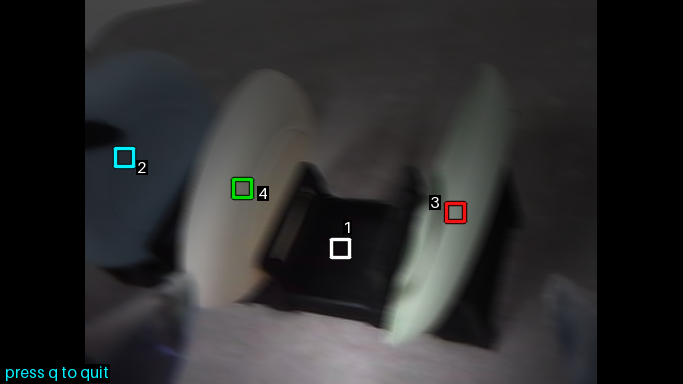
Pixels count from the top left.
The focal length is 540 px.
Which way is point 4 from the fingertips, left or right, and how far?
3.3 in to the left, roughly.

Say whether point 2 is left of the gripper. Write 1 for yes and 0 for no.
1

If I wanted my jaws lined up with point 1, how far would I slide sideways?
Roughly 1.2 in to the left.

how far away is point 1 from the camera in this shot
The camera is 19.7 in from point 1.

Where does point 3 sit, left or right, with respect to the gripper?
It's right for point 3.

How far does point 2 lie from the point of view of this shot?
Roughly 17.0 in from the viewpoint.

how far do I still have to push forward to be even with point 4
8.3 in forward.

